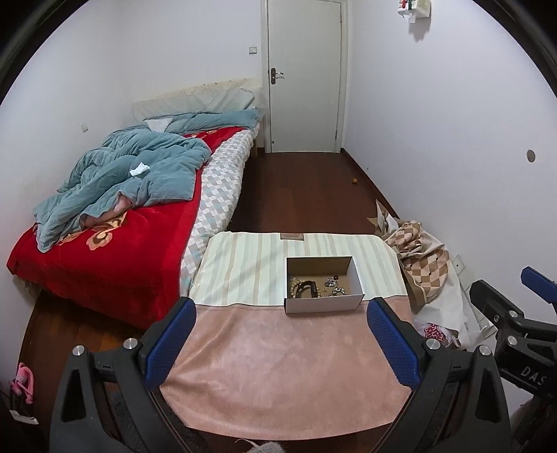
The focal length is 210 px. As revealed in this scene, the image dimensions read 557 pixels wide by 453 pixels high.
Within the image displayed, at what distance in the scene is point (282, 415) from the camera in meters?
0.311

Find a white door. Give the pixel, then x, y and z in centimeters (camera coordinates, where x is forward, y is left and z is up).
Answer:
(303, 76), at (185.8, -25.4, 175.2)

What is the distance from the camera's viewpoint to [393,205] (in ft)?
4.797

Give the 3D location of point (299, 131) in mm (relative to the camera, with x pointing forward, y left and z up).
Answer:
(2327, -235, 1256)

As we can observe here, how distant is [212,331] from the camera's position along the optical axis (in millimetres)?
447

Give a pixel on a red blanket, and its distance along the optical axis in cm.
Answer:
(115,251), 56.1 cm

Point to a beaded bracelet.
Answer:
[301, 289]

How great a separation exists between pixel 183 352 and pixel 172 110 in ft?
8.128

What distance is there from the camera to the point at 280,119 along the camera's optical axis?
2.214 m

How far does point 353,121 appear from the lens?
77.71 inches

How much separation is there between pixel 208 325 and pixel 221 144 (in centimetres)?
125.6

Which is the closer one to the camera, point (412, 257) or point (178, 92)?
point (412, 257)

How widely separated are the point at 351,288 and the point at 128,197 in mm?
892

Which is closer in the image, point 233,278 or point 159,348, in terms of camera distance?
point 159,348

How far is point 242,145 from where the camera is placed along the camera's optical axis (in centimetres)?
137.2

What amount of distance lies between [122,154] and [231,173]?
686 mm

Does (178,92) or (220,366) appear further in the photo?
(178,92)

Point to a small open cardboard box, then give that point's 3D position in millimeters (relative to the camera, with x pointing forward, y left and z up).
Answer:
(325, 304), at (466, -104, -156)

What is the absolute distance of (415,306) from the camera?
32.31 inches

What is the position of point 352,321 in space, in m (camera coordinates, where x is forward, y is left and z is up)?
(0.468, -0.177, -0.206)

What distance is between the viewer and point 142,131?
1.073 metres
